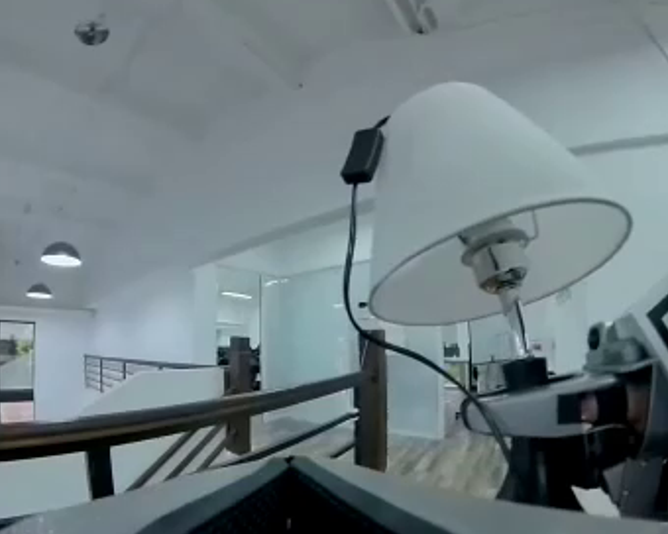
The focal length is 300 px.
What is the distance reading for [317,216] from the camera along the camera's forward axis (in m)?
2.303

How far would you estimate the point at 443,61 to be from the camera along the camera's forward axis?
76.42 inches

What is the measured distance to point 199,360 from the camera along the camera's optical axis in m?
3.437

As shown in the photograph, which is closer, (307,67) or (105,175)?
(307,67)

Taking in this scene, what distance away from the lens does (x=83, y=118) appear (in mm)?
2481

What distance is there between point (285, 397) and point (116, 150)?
12.365 feet

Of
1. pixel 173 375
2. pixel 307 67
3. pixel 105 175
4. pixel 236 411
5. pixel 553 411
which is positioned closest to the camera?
pixel 553 411

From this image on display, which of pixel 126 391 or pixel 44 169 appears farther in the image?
pixel 44 169

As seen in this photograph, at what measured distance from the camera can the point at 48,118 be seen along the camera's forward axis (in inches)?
89.26

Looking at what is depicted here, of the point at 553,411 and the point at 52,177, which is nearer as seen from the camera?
the point at 553,411

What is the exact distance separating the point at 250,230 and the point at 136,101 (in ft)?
6.264

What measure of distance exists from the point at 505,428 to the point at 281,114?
9.960 ft

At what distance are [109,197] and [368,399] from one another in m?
4.612

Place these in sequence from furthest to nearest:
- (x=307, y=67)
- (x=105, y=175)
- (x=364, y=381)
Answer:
1. (x=105, y=175)
2. (x=307, y=67)
3. (x=364, y=381)

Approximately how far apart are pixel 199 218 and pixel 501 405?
344.6cm

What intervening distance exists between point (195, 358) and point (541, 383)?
388.3 centimetres

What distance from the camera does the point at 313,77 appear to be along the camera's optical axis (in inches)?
101.32

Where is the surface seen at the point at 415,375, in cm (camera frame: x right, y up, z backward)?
(105.4, -134.7, -354.0)

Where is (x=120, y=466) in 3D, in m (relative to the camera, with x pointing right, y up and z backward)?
(-1.627, -1.500, -1.599)

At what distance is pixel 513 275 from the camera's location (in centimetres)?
22.2

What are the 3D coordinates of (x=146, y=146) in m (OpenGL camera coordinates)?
(-2.251, 1.578, -3.187)

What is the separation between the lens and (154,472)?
1754 millimetres

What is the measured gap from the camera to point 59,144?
2623 millimetres
